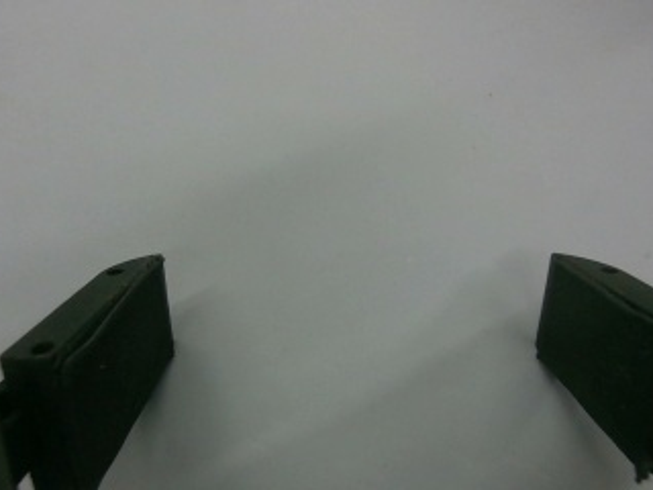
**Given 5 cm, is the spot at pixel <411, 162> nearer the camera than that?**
No.

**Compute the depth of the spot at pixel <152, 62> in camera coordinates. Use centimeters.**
14.8 cm.

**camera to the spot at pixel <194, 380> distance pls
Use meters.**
0.100 m.

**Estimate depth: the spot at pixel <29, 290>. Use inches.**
4.3 in.

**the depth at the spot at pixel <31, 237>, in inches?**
4.5 in.

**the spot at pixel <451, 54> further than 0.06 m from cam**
Yes.

